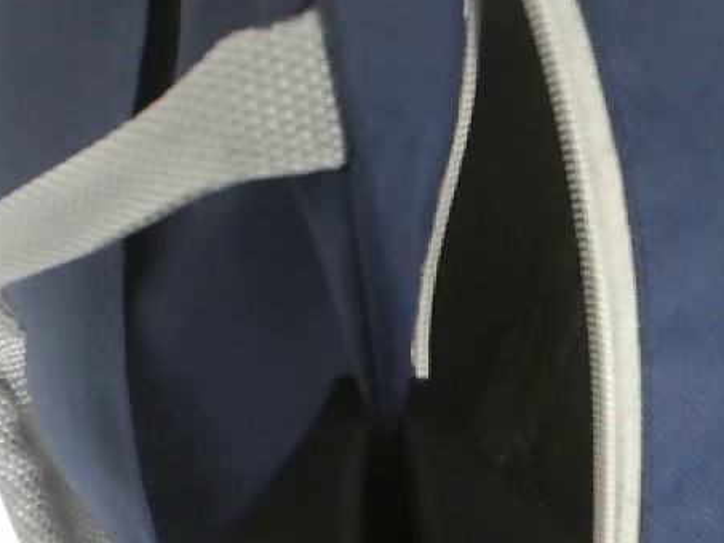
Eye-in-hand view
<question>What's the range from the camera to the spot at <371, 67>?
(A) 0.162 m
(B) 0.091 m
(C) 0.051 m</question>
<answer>(B)</answer>
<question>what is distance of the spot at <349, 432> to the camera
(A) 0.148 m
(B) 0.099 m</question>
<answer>(B)</answer>
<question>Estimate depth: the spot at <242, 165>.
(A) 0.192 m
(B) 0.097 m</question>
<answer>(B)</answer>
